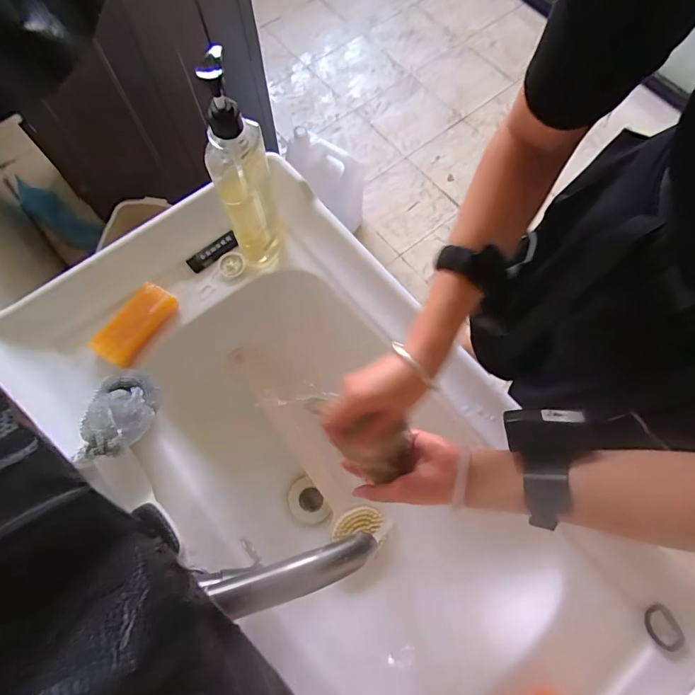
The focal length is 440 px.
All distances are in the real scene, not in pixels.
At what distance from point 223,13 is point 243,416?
954mm

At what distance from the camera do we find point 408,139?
5.208ft

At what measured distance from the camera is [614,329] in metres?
0.444

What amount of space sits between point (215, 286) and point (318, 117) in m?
1.269

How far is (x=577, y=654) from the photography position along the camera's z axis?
456 mm

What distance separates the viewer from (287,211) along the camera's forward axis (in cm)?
59.7

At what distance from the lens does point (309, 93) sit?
5.485 ft

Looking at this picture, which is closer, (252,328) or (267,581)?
(267,581)

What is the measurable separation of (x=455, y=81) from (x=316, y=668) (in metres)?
1.863

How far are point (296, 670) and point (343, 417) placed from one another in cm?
30.2

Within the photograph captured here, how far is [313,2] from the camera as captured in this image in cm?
175.5

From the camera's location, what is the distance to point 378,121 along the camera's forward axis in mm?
1599

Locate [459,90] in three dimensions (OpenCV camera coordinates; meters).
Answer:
(0.421, -0.965, 1.643)

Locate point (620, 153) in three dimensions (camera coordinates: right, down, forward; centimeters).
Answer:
(29.7, -21.1, 47.6)

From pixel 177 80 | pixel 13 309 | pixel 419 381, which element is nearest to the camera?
pixel 419 381

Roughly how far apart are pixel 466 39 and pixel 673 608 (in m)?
1.999

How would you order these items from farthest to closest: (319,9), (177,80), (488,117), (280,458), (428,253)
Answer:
1. (319,9)
2. (488,117)
3. (428,253)
4. (177,80)
5. (280,458)

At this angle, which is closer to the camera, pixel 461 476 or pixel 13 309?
pixel 461 476

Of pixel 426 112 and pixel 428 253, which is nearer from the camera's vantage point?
pixel 428 253

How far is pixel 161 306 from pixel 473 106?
1525 millimetres

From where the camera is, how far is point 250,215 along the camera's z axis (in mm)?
537

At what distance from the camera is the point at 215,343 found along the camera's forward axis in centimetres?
62.8

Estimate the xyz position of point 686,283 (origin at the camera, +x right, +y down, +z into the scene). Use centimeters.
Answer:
(27.7, -5.2, 35.8)
